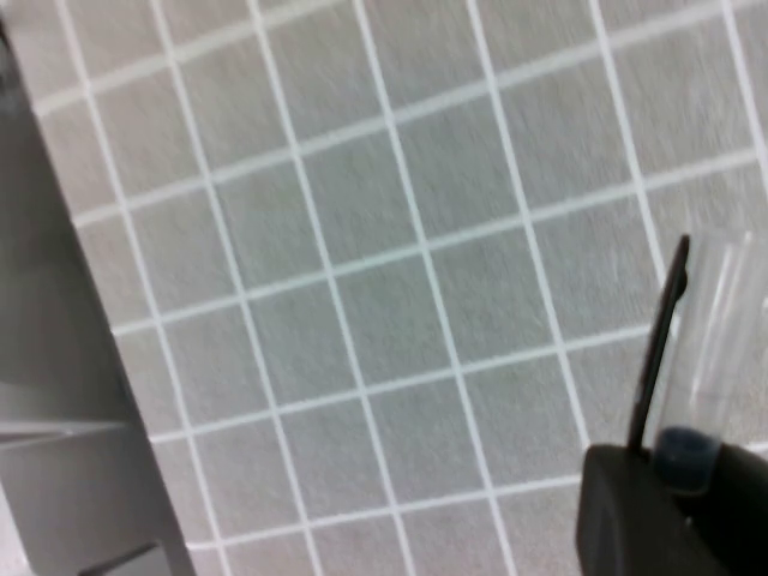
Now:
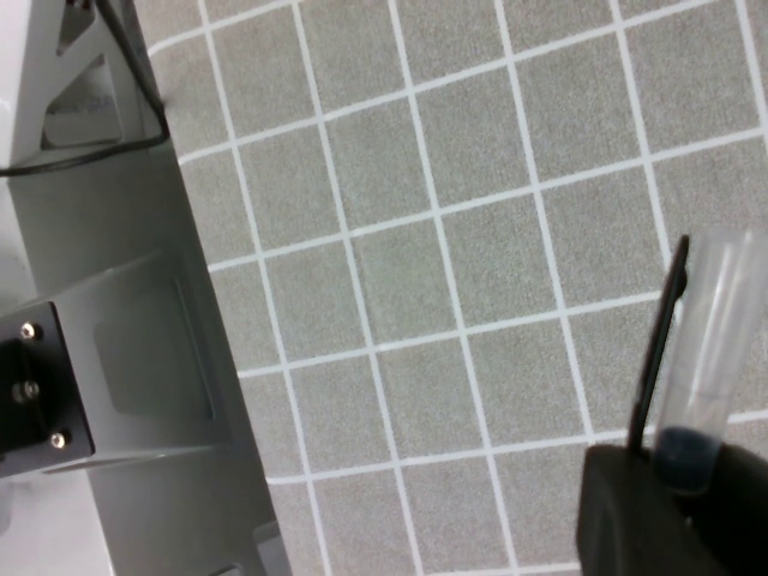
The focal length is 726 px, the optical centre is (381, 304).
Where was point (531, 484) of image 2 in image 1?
[403, 421]
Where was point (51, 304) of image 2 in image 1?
out of view
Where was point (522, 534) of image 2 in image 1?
[398, 472]
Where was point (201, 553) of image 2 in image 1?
[118, 529]
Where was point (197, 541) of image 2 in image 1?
[113, 517]
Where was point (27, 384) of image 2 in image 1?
out of view
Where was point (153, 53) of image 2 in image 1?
out of view
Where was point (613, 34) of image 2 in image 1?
out of view
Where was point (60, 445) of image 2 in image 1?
out of view
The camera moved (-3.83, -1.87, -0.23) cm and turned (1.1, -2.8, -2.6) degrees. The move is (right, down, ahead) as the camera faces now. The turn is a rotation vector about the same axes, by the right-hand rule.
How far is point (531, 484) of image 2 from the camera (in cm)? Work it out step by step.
Same point in image 1: (403, 421)
Lens distortion: small
Without the rotation = (403, 421) rotated by (-1.1, 2.8, 2.6) degrees = (433, 437)
Disparity in x = 433 - 531 = -98 px
Pixels from centre = 433 - 381 = 52 px
Depth = (focal length × move right - pixels from centre × move ahead) / disparity = (726 × (-3.83) - 52 × (-0.23)) / (-98) = (-2780.58 - (-11.96)) / (-98) = -2768.62 / (-98) = 28.3 cm
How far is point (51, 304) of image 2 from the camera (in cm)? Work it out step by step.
Same point in image 1: out of view, so can't triangulate
Depth ≈ 34.3 cm
